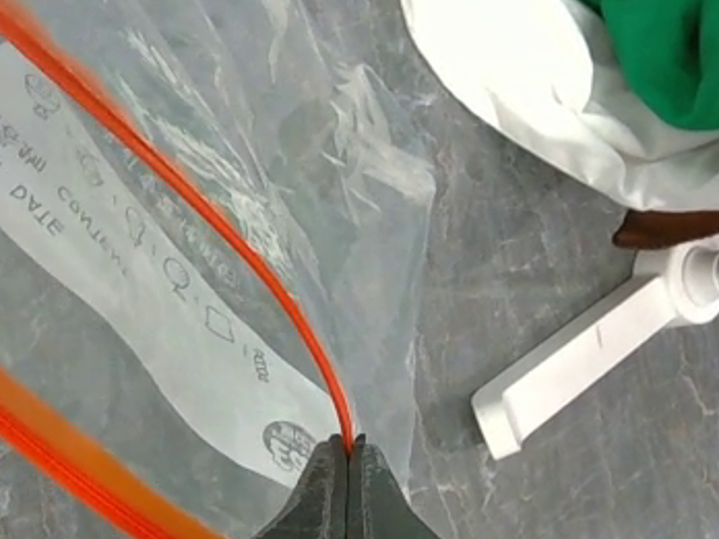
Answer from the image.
Out of point 69,79 and point 554,93, closest to the camera is point 69,79.
Point 96,296 lies at roughly 318 mm from the camera.
Of the pair point 550,79 and point 166,360, the one farther out is point 550,79.
In the real scene, point 96,296 and point 591,323 are separated by 264 mm, point to point.
Point 118,178 is at a depth of 328 mm.
Measured from the camera, point 591,323 is 444 mm away.
